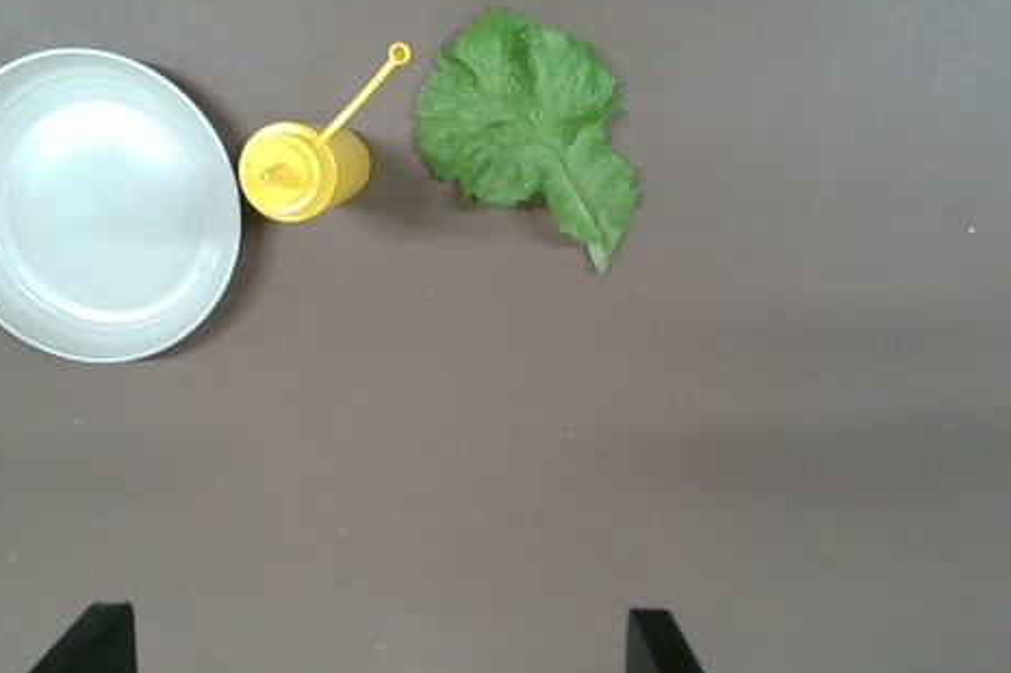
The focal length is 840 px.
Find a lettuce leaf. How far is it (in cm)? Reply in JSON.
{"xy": [517, 96], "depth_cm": 50.8}
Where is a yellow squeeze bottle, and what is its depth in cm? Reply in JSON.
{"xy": [300, 168], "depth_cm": 38.8}
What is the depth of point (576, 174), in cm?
51.5
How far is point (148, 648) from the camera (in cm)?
62.5
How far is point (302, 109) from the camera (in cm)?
53.2
